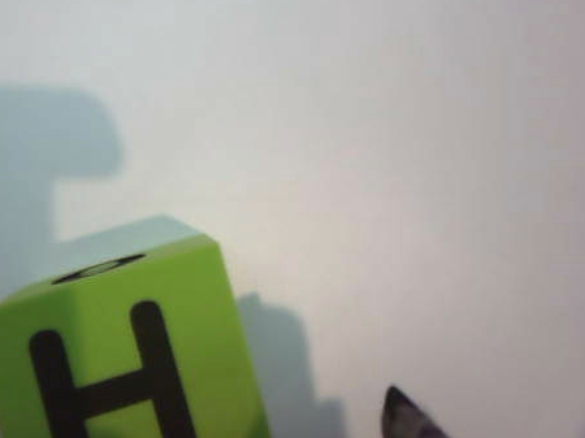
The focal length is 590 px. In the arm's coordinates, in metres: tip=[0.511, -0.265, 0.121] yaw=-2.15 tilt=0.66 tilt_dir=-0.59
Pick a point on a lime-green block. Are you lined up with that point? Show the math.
Lime-green block: at (126, 376)
Spot straight below the gripper: (156, 382)
Offset right in the image ≈ -0.006 m
Offset up in the image ≈ 0.001 m
Image right, in the arm's axes = (cos(yaw), sin(yaw)) = (cos(-2.15), sin(-2.15)) = (-0.547, -0.837)
Image up, in the arm's axes = (-sin(yaw), cos(yaw)) = (0.837, -0.547)
Move = offset right * image right + offset up * image up = -0.006 * (-0.547, -0.837) + 0.001 * (0.837, -0.547) = (0.004, 0.004) m
New position = tip + move = (0.511, -0.265) + (0.004, 0.004) = (0.515, -0.261) m
Length of the move = sqrt(0.004^2 + 0.004^2) = 0.006 m
Lined up (within 0.02 m)? 0.006 < 0.02, so yes
